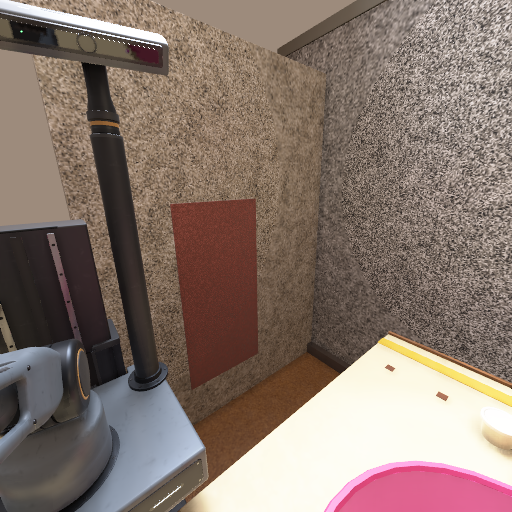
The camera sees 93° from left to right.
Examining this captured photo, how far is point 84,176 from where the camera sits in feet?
2.767

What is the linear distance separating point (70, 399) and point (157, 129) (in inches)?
37.06

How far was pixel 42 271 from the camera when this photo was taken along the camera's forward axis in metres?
0.466

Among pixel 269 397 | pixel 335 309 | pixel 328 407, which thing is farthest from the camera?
pixel 335 309

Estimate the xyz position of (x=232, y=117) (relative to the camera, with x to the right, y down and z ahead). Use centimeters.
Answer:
(-11.0, -64.9, 114.0)

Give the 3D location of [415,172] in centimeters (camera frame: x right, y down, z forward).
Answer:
(78.6, -41.2, 119.8)

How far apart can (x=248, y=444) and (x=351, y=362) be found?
0.870 meters

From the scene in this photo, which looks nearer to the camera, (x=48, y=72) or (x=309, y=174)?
(x=48, y=72)

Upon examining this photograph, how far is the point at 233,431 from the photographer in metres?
1.361

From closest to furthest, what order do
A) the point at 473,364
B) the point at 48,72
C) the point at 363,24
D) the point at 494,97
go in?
the point at 48,72 < the point at 494,97 < the point at 473,364 < the point at 363,24

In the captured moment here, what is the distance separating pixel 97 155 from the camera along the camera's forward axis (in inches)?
16.73

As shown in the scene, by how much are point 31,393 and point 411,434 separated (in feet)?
2.476

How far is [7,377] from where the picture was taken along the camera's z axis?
0.685 ft

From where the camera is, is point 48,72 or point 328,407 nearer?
point 328,407

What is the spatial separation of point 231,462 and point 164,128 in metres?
1.573

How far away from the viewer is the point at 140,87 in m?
0.889

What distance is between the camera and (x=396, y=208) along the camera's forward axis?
129.7cm

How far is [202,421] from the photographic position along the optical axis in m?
1.421

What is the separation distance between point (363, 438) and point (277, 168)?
1233 mm

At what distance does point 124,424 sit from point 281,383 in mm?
1396

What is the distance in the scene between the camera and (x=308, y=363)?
1861 mm

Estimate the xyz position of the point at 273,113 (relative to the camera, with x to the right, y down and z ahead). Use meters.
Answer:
(0.092, -0.750, 1.280)

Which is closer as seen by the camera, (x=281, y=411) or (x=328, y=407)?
(x=328, y=407)
